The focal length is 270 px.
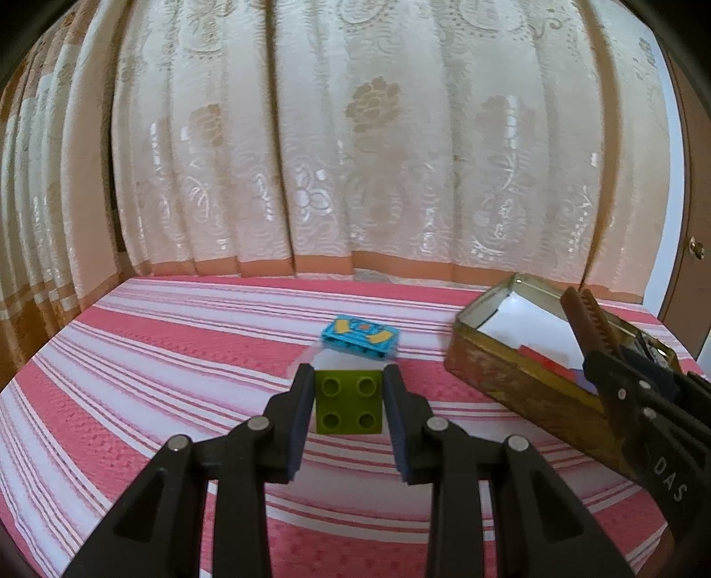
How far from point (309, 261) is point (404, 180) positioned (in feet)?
0.603

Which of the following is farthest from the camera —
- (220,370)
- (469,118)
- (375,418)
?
(469,118)

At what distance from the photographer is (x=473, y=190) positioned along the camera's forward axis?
0.335 m

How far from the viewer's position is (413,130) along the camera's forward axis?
11.35 inches

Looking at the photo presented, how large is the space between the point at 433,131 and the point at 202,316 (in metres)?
0.382

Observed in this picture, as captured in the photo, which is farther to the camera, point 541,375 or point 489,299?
point 489,299

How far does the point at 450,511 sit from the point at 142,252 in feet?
2.016

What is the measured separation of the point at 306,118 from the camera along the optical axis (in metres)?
0.284

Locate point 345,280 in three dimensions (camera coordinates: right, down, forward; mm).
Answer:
(-4, -37, 418)

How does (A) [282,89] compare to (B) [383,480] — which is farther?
(A) [282,89]

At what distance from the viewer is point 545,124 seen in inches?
9.63

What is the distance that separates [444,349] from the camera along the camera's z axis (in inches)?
10.62

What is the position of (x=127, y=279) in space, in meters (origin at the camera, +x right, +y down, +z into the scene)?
(-0.491, -0.055, 0.458)

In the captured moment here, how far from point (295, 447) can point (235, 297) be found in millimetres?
332

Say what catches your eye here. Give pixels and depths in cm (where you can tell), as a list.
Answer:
- comb [587,320]
- blue printed brick [360,340]: 23.3 cm
- tin [511,391]: 18.6 cm
- green studded brick [349,403]: 11.6 cm

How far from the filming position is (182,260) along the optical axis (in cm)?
43.2

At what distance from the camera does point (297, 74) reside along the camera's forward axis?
0.253 meters

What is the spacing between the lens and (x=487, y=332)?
11.14 inches
